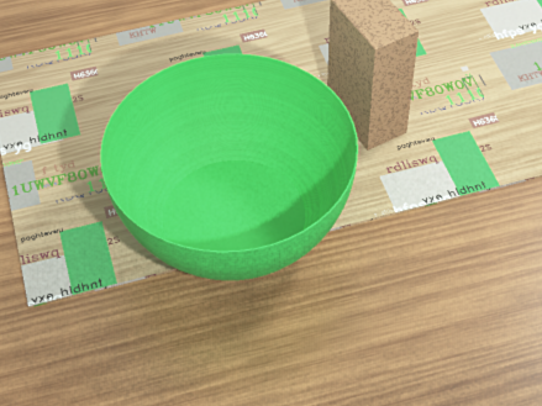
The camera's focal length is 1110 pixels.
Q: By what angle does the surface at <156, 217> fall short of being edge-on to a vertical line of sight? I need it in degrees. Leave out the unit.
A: 41
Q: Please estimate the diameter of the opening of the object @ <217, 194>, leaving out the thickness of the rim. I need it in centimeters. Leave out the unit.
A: 18.7
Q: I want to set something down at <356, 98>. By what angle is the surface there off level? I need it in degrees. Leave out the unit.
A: 90
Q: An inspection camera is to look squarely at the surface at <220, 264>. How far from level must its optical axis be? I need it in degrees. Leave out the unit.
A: 8
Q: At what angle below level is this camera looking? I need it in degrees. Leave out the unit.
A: 53
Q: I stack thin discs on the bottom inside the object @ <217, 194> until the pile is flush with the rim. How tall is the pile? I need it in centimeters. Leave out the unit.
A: 8.7
